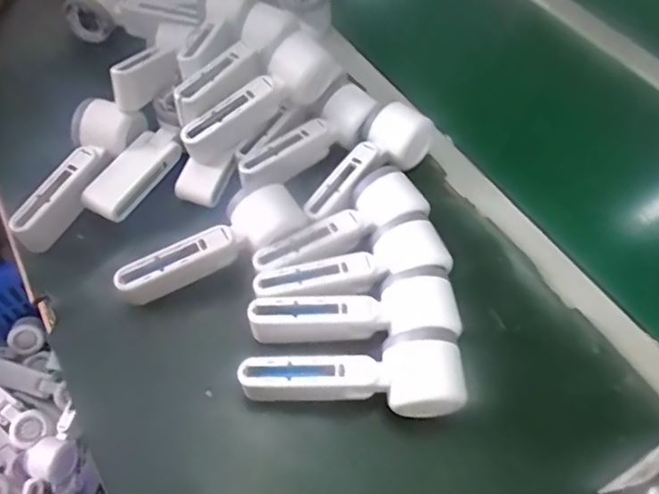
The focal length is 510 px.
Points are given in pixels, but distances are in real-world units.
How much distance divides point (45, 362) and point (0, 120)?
0.430 metres

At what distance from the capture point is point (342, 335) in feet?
1.365

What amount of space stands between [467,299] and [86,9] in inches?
20.31

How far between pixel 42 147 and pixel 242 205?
0.387 metres

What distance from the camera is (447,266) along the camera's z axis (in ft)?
1.449

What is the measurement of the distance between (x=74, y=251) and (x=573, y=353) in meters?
0.449

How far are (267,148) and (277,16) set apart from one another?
140mm

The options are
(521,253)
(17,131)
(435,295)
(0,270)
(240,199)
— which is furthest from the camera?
(0,270)

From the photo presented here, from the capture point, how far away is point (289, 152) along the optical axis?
1.610 ft

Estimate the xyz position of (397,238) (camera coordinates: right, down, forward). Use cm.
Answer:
(5.7, -0.7, 43.0)

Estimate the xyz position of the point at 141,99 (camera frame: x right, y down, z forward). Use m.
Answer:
(-0.177, -0.139, 0.479)

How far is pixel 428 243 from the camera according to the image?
0.431 m

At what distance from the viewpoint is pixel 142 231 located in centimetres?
47.3

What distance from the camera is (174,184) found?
0.493 metres

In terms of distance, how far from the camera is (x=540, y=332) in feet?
1.489

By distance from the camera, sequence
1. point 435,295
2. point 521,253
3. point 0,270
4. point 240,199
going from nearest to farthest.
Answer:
point 435,295 < point 240,199 < point 521,253 < point 0,270

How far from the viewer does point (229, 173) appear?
497mm

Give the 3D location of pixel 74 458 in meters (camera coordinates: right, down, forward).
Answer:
(-0.371, 0.307, 0.733)

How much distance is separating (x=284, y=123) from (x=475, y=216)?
213mm

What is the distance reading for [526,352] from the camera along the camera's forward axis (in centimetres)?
44.9

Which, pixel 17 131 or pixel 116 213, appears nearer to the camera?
pixel 116 213

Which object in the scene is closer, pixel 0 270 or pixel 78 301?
pixel 78 301

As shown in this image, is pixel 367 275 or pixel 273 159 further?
pixel 273 159
